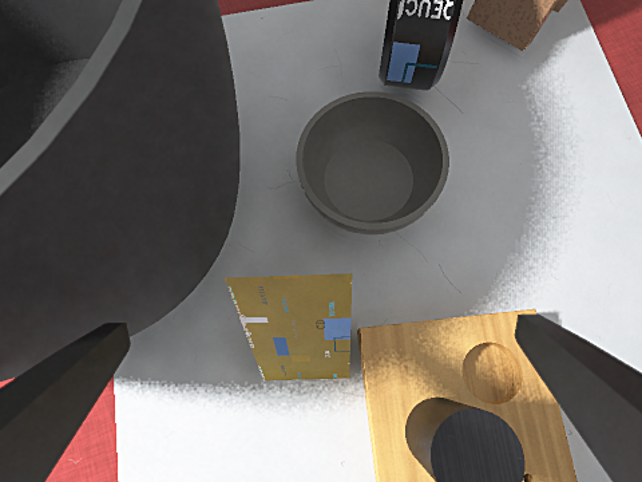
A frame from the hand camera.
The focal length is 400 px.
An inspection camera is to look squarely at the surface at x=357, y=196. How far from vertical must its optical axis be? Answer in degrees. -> 0°
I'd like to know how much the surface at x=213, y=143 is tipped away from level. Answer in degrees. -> 85°
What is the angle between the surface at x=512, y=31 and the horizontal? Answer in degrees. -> 71°
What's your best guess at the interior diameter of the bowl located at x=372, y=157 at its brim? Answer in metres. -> 0.076 m
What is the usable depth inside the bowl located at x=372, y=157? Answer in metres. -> 0.026 m
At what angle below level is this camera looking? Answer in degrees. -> 72°
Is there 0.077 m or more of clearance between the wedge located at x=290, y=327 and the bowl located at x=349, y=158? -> No
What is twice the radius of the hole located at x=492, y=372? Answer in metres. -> 0.029 m
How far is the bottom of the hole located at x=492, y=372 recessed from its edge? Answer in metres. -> 0.010 m
